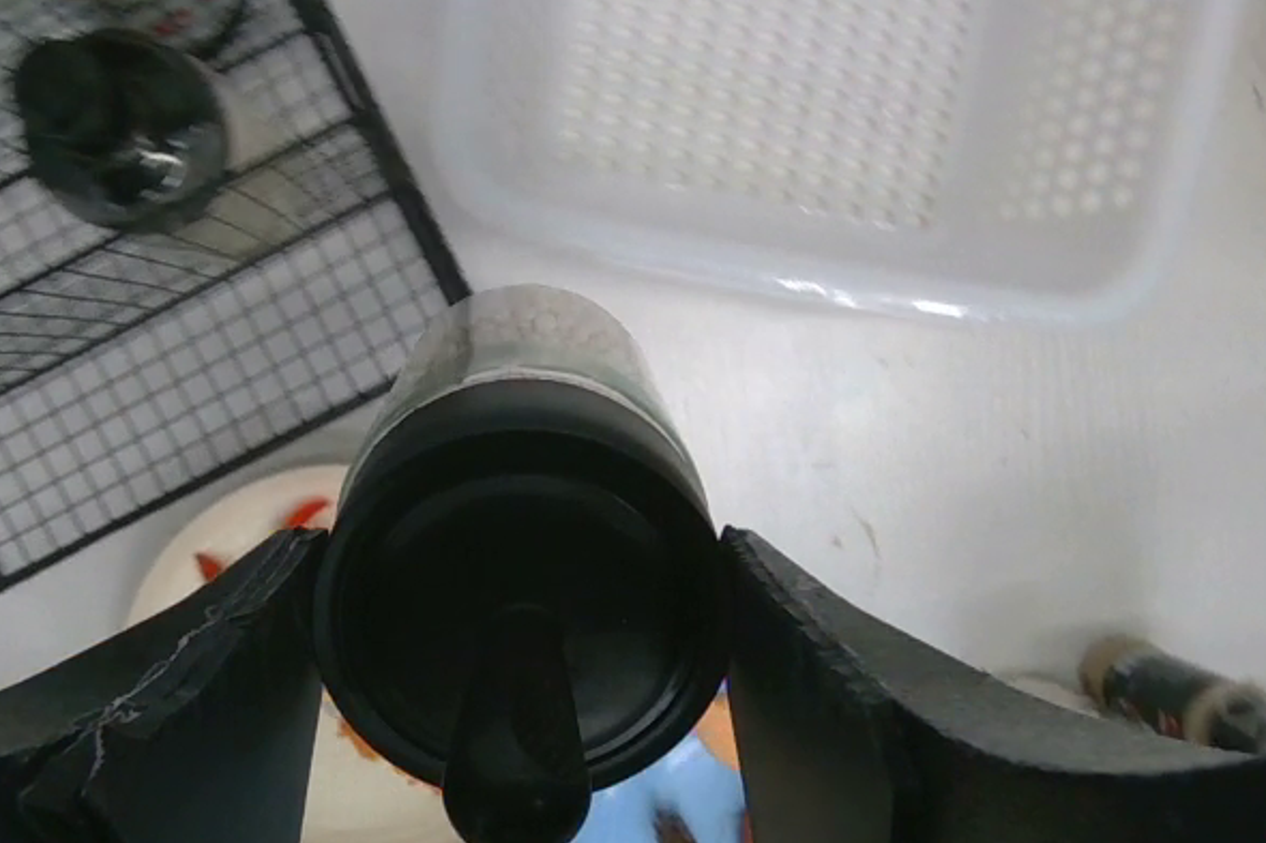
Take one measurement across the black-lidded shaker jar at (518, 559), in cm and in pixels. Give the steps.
True size ≈ 6.4 cm
Edges: (380, 421), (689, 730)
Size in the image = sqrt((689 - 380)^2 + (730 - 421)^2) = 437 px
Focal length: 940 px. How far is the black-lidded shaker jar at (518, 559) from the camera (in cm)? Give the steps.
Depth = focal length * true size / size in the image = 940 * 6.4 / 437 = 13.8 cm
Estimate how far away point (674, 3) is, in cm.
41.0
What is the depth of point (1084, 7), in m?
0.361
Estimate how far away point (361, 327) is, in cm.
42.1
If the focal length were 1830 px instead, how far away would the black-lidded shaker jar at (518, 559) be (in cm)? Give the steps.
Depth = focal length * true size / size in the image = 1830 * 6.4 / 437 = 26.8 cm
